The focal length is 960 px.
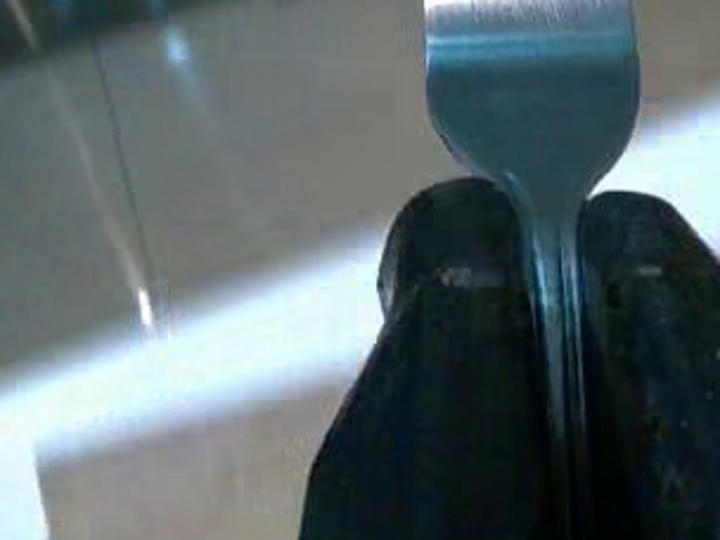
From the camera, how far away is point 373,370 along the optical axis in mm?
71

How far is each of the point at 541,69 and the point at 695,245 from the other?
0.117ft

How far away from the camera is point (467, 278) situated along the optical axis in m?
0.076

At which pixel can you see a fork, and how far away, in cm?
(534,91), 10.4 cm

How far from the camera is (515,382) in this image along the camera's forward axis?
0.068 m

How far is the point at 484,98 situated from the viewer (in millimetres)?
105

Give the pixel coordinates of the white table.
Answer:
(188,363)

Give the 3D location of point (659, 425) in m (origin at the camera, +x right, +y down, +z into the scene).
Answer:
(0.020, 0.010, 0.063)

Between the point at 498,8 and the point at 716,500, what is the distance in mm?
70

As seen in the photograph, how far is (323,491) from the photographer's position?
65mm

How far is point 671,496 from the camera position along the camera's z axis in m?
0.060

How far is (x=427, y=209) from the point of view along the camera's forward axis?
3.44 inches

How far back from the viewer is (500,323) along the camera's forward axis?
73 millimetres

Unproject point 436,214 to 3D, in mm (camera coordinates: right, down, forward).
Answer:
(7, -5, 86)
